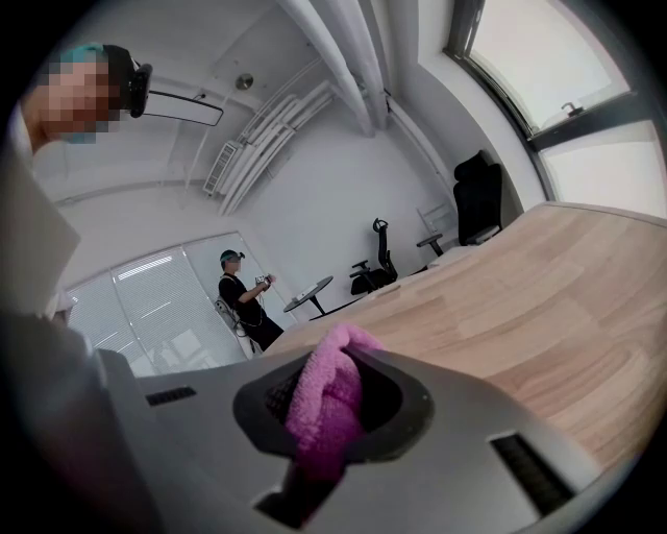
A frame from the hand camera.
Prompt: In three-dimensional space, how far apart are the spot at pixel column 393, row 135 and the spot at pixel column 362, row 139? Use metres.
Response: 0.40 m

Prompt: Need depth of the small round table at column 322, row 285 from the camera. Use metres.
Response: 1.78 m

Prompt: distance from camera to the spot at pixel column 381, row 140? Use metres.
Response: 1.62 m

